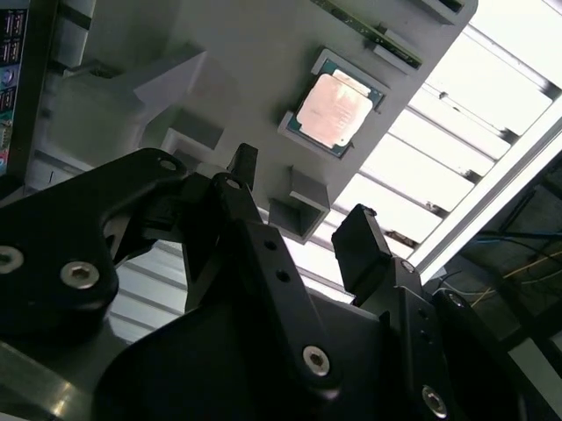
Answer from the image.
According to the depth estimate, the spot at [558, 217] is forty-eight inches from the camera.
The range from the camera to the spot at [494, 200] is twelve inches.
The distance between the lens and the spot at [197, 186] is four inches.
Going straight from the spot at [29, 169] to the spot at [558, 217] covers sixty inches.
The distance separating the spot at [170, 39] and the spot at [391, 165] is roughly seven inches.
